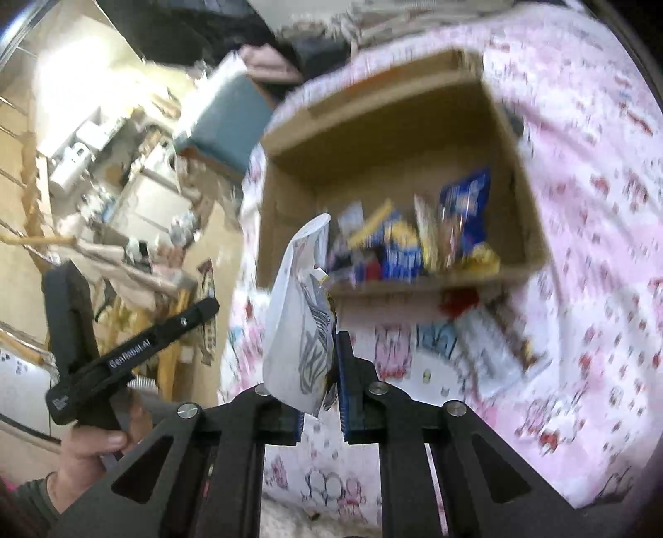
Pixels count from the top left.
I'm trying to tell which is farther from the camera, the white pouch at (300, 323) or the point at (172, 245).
point at (172, 245)
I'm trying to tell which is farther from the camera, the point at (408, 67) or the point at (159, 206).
point at (159, 206)
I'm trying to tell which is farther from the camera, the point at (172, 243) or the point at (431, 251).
point at (172, 243)
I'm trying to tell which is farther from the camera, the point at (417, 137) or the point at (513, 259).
point at (417, 137)
